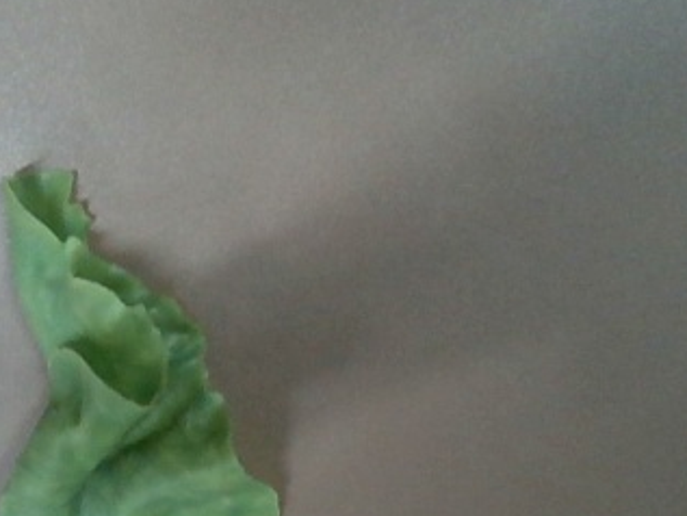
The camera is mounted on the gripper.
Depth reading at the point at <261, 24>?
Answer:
Around 209 millimetres.
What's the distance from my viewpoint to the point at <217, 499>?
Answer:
Around 219 millimetres.
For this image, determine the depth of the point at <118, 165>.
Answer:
Around 210 millimetres.
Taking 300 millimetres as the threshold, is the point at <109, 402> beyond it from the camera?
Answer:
No.
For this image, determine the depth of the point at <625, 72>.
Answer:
Around 225 millimetres.
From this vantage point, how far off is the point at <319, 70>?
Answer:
Around 213 millimetres.
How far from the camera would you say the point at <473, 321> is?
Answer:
Around 231 millimetres.
